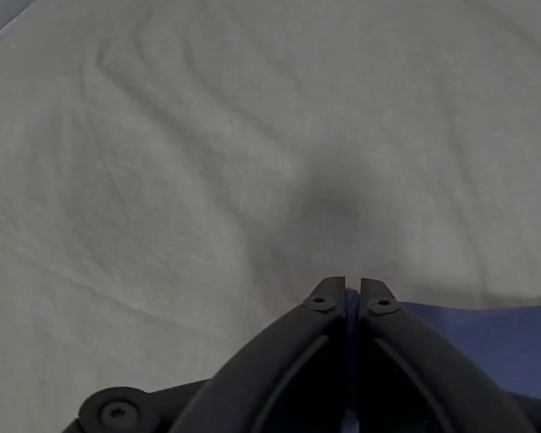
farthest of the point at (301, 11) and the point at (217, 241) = point at (301, 11)
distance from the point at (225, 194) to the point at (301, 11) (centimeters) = 28
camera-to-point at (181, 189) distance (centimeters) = 25
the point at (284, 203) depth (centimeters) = 23
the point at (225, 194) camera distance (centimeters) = 24
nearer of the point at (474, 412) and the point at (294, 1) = point at (474, 412)
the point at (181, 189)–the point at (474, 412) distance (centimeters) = 23
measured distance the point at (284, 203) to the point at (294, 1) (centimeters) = 32
